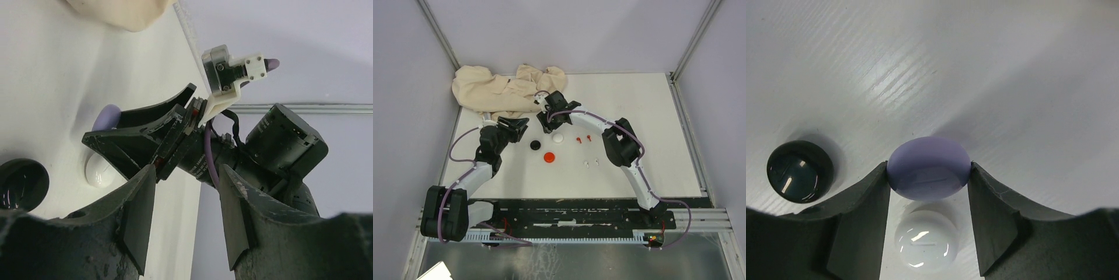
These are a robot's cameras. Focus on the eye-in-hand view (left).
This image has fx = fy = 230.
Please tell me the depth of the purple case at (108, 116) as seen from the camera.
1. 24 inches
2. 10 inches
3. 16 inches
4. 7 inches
2.
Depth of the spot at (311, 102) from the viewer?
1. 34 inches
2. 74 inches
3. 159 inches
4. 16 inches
1.
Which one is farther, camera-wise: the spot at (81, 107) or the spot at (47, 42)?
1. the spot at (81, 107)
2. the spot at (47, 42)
1.
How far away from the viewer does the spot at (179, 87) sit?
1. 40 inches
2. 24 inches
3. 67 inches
2.
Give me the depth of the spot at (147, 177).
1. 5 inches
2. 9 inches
1.
